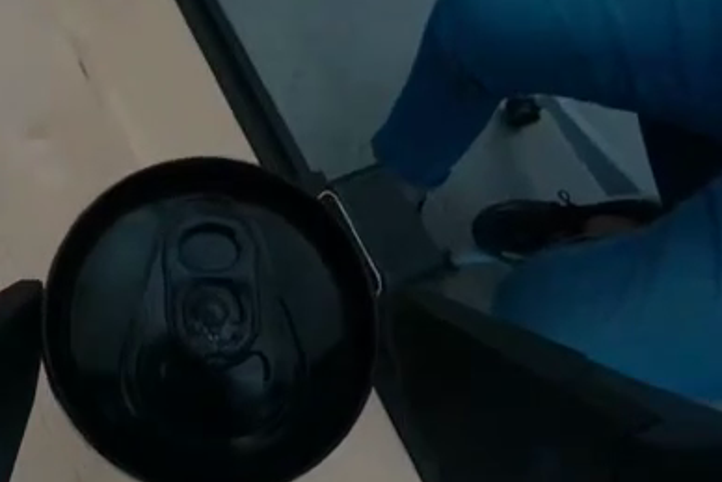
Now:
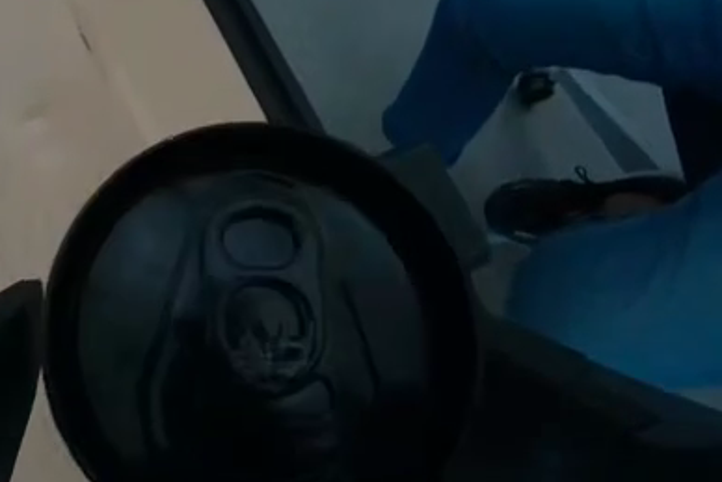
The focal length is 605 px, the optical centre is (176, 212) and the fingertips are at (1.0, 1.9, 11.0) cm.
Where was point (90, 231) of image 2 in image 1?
[79, 242]
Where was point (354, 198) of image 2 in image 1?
[288, 217]
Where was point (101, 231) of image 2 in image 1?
[88, 242]
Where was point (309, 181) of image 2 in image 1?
[253, 203]
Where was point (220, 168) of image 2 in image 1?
[182, 192]
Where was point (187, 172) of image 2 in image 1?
[155, 196]
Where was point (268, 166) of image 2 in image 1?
[221, 191]
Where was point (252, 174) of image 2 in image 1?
[206, 197]
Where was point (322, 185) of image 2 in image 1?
[263, 206]
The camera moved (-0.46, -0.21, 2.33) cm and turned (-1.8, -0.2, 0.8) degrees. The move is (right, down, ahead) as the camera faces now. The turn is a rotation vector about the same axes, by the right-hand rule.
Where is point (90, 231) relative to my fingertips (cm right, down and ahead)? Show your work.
Same point in image 1: (79, 242)
Lens distortion: small
Without the rotation = (79, 242) rotated by (1.8, 0.2, -0.8) degrees = (82, 224)
Parallax in x = 82 - 90 = -8 px, too small to triangulate
Estimated depth ~ 9.0 cm
Right of the camera = (x - centre x) * depth / focal length = (90 - 176) * 9.0 / 605 = -1.3 cm
Down from the camera = (y - centre y) * depth / focal length = (231 - 212) * 9.0 / 605 = 0.3 cm
From the fingertips = (right, down, depth) - fingertips = (-1.3, 0.3, 9.0) - (1.0, 1.9, 11.0) = (-2.3, -1.6, -2.0) cm
If I closed now, would that point be between the fingertips? no
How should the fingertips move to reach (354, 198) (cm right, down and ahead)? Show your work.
Same point in image 1: (288, 217)
Lens distortion: small
Without the rotation = (288, 217) rotated by (1.8, 0.2, -0.8) degrees = (290, 196)
Parallax in x = 290 - 354 = -64 px
Pixels from centre = 290 - 176 = 114 px
Depth = (focal length * move right - pixels from centre * move ahead) / parallax = (605 * (-0.46) - 114 * 2.33) / (-64) = (-278.3 - 265.62) / (-64) = -543.92 / (-64) = 8.5 cm
Right of the camera = (x - centre x) * depth / focal length = (354 - 176) * 8.5 / 605 = 2.5 cm
Down from the camera = (y - centre y) * depth / focal length = (198 - 212) * 8.5 / 605 = -0.2 cm
From the fingertips = (right, down, depth) - fingertips = (2.5, -0.2, 8.5) - (1.0, 1.9, 11.0) = (1.5, -2.1, -2.5) cm
If I closed now, would that point be between the fingertips? no
